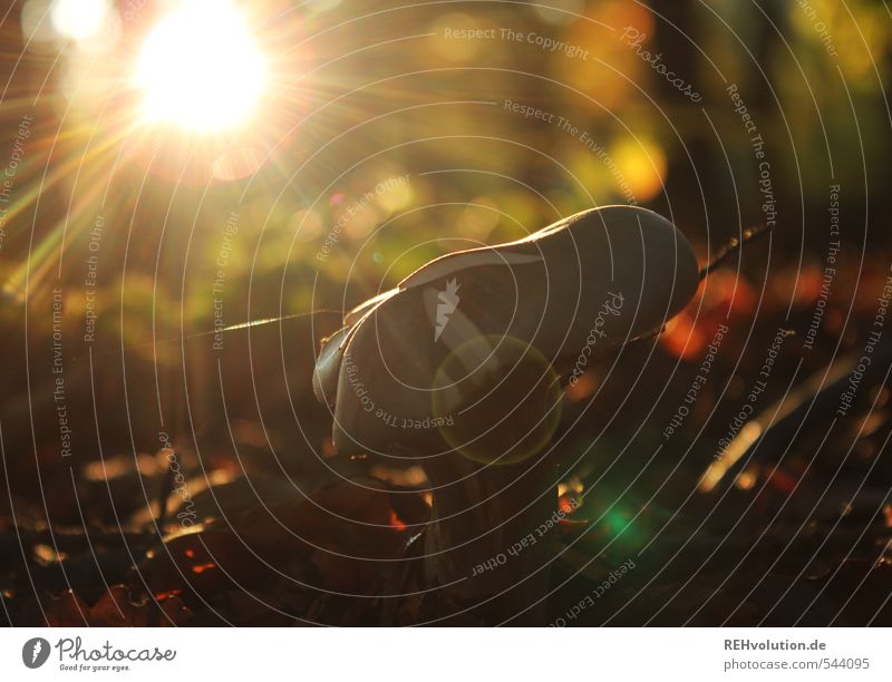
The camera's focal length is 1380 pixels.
The direct distance between the thin twig located at (735,247) and the mushroom stem located at (491,537) works out to 0.108 metres.
The vector from the surface at (300,340) to the mushroom located at (497,380) has a length of 0.118 metres.
From the lens, the thin twig located at (735,247) is about 0.329 metres away.
Comparing how far the mushroom stem and the surface at (818,58) are from the camera, the nearer is the mushroom stem.
